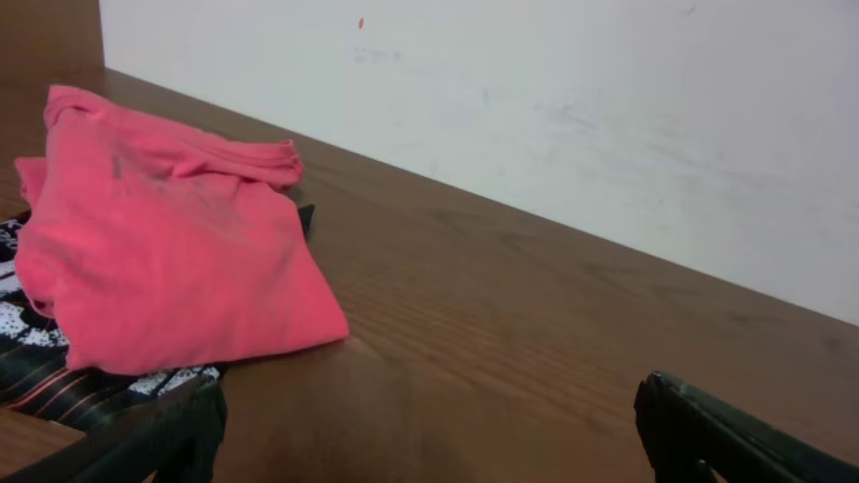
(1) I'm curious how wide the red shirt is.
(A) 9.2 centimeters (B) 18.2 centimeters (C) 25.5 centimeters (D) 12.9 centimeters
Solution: B
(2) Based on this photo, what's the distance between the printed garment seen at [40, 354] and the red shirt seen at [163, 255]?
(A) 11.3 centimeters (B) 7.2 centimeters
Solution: B
